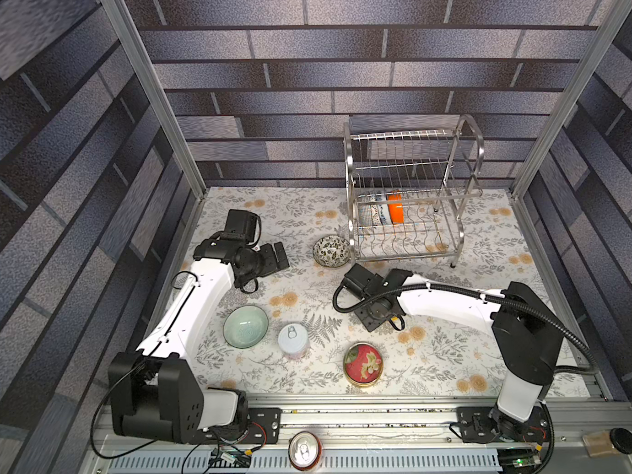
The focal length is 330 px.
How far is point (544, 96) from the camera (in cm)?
99.7
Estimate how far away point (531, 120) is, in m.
1.06
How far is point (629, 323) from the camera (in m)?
0.79
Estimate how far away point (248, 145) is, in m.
1.12
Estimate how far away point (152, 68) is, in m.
0.91
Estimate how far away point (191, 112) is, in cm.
102.4
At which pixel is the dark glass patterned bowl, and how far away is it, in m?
(366, 211), 1.006 m
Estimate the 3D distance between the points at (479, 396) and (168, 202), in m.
1.05
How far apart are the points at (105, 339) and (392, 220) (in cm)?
80.8
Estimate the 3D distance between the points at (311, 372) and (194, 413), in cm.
41.9
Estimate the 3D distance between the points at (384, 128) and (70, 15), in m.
0.81
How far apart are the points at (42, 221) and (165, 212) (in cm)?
44.0
